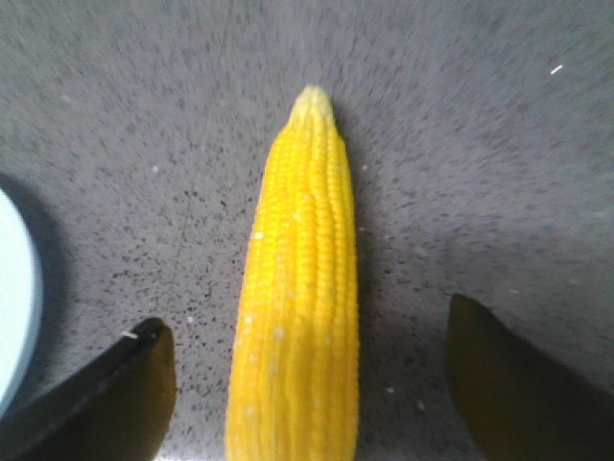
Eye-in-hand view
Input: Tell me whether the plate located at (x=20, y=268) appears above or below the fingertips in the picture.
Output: above
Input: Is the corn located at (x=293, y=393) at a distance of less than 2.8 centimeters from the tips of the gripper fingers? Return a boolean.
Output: false
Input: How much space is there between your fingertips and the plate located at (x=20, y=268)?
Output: 7.4 inches
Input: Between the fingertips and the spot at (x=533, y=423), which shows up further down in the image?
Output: the spot at (x=533, y=423)
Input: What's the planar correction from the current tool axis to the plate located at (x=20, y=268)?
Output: 5.7 inches to the left / 1.4 inches down
